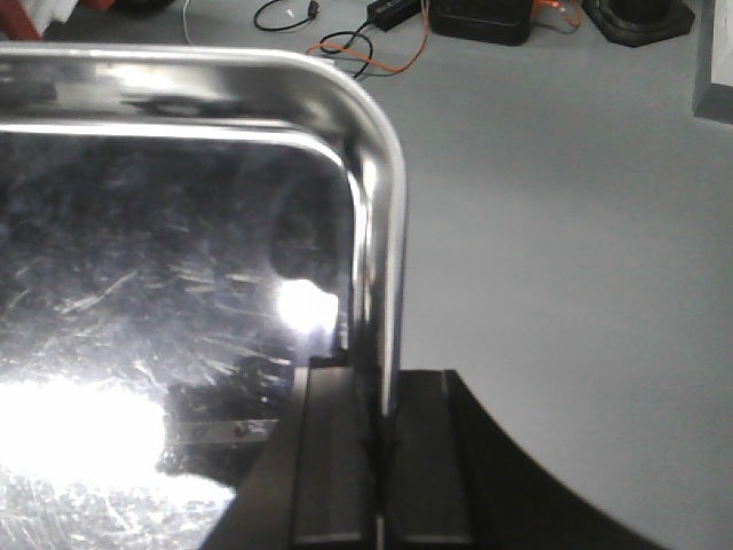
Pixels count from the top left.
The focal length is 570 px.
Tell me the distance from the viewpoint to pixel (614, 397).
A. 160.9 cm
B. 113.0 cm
B
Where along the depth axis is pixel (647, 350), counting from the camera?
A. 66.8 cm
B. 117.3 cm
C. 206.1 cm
B
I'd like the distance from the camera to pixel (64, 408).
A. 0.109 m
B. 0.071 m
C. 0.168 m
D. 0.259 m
C
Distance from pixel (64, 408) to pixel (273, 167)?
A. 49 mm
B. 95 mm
B
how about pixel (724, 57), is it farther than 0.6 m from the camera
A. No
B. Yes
B
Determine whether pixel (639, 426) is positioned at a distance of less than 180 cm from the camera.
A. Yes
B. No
A
